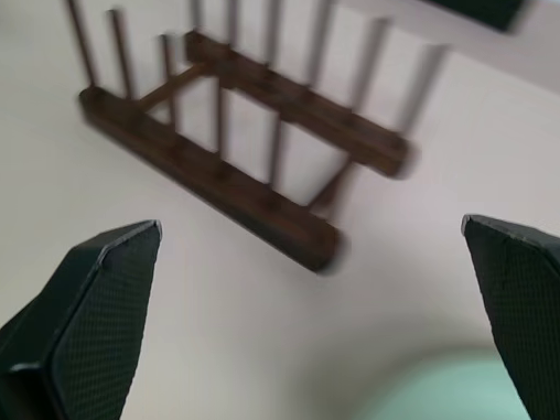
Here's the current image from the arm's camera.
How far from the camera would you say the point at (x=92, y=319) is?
67 mm
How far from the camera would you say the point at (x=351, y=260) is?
267 mm
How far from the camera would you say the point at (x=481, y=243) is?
96 mm
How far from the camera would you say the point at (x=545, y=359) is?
74 mm
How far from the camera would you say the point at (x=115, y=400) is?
76 mm
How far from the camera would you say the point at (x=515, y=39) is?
470 mm
